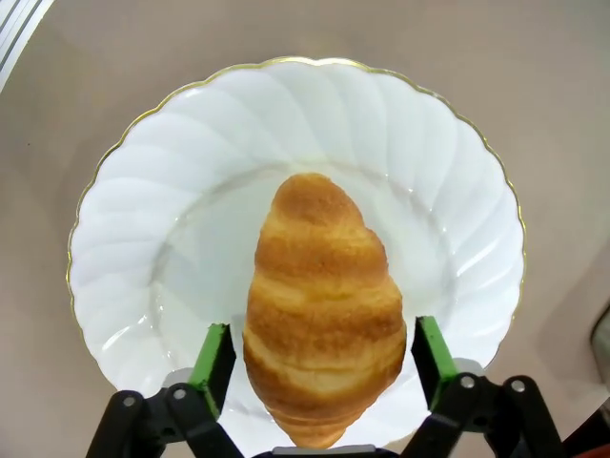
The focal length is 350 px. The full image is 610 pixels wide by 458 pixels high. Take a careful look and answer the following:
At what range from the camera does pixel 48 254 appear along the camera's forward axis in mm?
137

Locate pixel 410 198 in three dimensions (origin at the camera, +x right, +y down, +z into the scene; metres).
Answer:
(0.043, -0.015, 0.135)

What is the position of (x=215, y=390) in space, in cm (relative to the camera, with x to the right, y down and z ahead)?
(-3.1, 5.3, 10.8)

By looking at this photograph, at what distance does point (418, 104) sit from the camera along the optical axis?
4.65 inches

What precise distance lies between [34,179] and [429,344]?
0.606 feet

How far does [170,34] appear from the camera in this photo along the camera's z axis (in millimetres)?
111

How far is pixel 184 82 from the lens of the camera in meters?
0.12

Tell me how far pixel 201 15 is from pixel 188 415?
0.453ft

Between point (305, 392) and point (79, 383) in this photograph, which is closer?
point (305, 392)

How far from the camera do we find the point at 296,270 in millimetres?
113

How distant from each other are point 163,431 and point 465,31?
19.0 cm

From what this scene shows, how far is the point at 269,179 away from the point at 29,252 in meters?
0.13

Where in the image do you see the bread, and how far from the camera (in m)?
(324, 285), 0.113 m

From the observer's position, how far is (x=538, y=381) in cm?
21.0

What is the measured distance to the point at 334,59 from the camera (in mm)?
111

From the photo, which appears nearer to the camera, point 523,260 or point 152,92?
point 152,92

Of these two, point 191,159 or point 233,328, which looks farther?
point 233,328

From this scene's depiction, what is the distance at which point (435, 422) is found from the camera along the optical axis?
7.8 centimetres

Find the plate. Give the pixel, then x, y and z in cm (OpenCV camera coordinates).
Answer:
(172, 191), at (-5.1, -1.7, 12.4)
